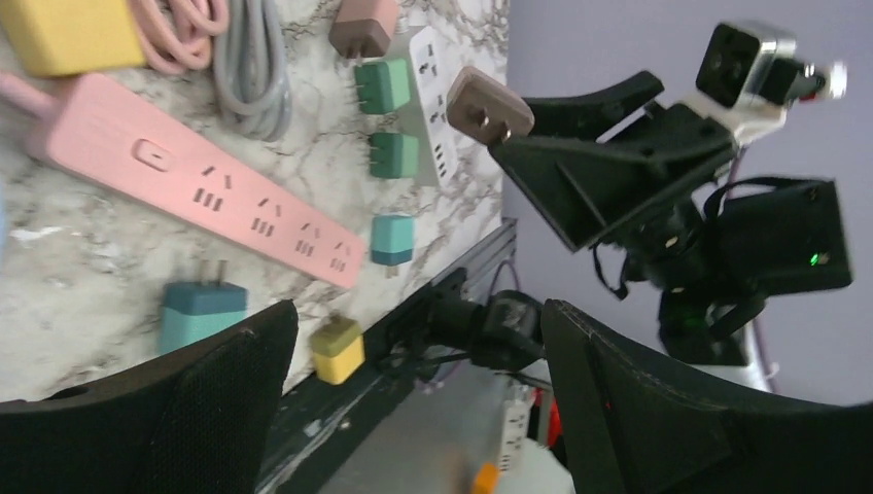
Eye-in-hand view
**If a robot used the white power strip near <413, 45>'s position as its estimate of where the pink power strip near <104, 134> is, which way would that estimate be off in the image, right or left?**
Right

**Suppose two grippers wait at opposite side edges of the image. Which one, right or left, has the shorter reach to the pink power strip near <104, 134>?**
Left

**With y growing downward, would a filter keeping objects whose y is smaller than the y of the pink power strip near <104, 134> keep the yellow cube near <338, 340>?**
No

**When rendering a z-buffer whose values increase with distance from the camera, which has the smaller value, the pink power strip near <104, 134> or the yellow cube near <338, 340>?**
The pink power strip

